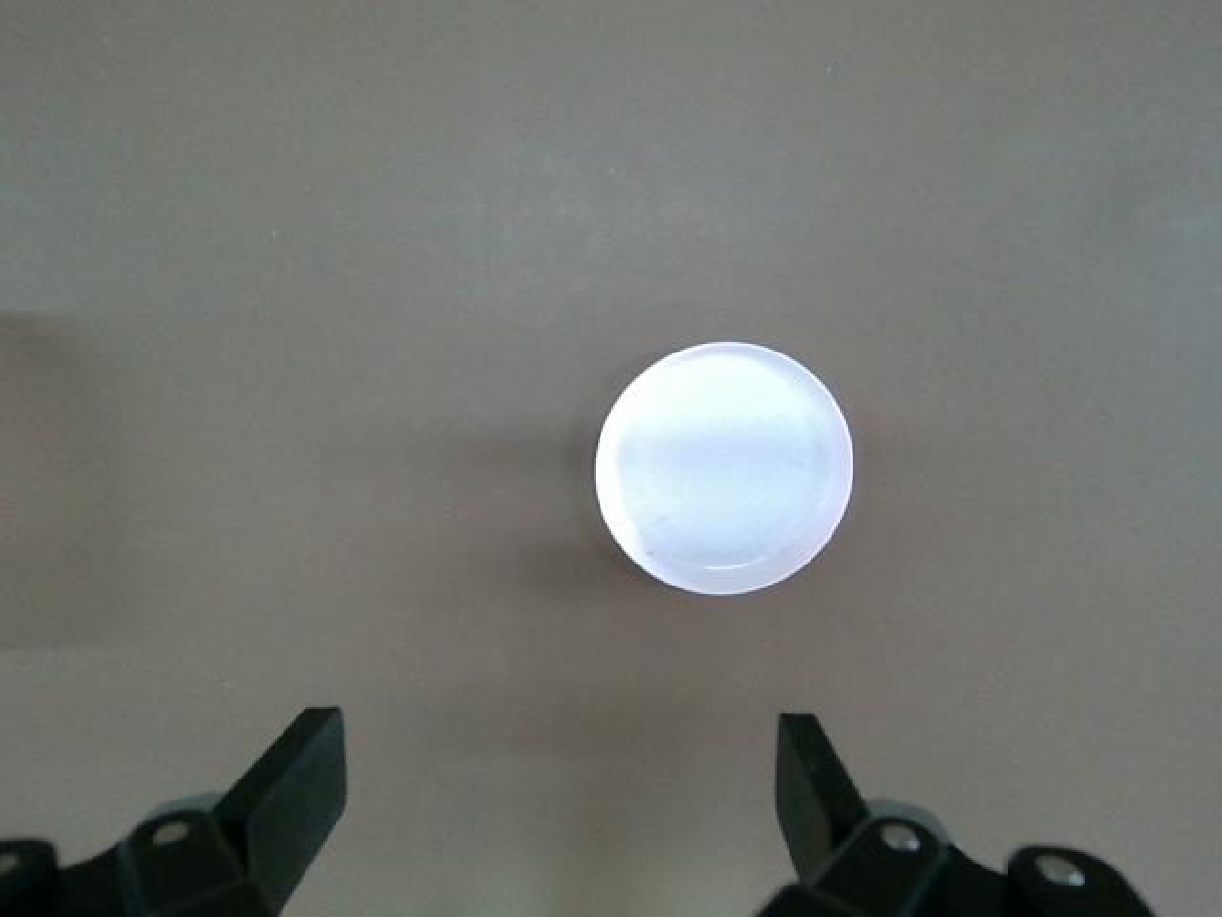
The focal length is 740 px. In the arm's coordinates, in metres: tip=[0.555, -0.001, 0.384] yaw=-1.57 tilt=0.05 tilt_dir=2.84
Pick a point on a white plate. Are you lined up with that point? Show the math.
White plate: at (724, 469)
Where the gripper would land: (603, 459)
Offset right in the image ~ 0.089 m
Offset up in the image ~ -0.010 m
Image right, in the arm's axes = (cos(yaw), sin(yaw)) = (cos(-1.57), sin(-1.57)) = (0.001, -1.000)
Image up, in the arm's axes = (-sin(yaw), cos(yaw)) = (1.000, 0.001)
Move = offset right * image right + offset up * image up = 0.089 * (0.001, -1.000) + (-0.010) * (1.000, 0.001) = (-0.010, -0.089) m
Target = tip + move = (0.555, -0.001) + (-0.010, -0.089) = (0.545, -0.090) m
Length of the move = sqrt((-0.010)**2 + (-0.089)**2) = 0.090 m
Lined up (within 0.02 m)? 0.090 >= 0.02, so no
